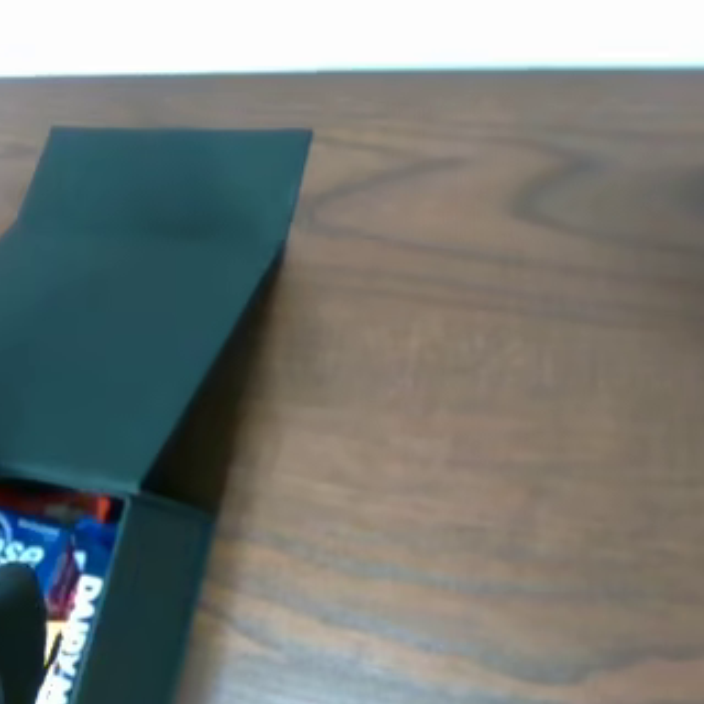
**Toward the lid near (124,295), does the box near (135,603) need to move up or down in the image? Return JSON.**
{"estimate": "up"}

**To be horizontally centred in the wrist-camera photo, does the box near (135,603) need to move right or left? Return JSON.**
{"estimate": "right"}

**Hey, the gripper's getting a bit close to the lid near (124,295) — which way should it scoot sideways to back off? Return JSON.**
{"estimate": "right"}

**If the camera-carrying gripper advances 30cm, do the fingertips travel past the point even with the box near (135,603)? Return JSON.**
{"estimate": true}

